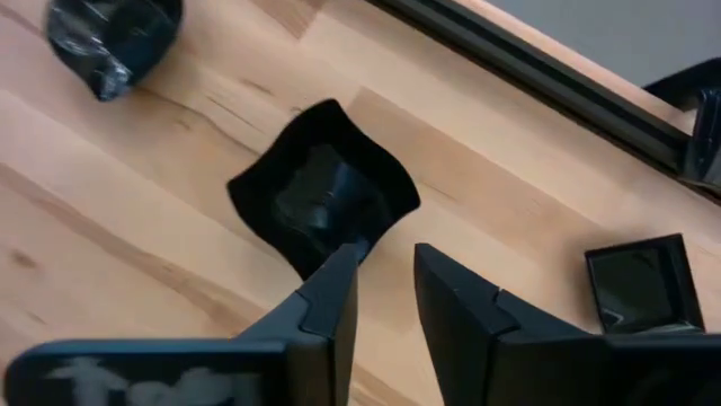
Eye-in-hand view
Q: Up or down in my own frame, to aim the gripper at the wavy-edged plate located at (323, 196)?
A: Go down.
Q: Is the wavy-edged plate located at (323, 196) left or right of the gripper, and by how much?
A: 35 mm left, approximately.
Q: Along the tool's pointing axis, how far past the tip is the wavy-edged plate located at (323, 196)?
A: Around 134 mm to go.
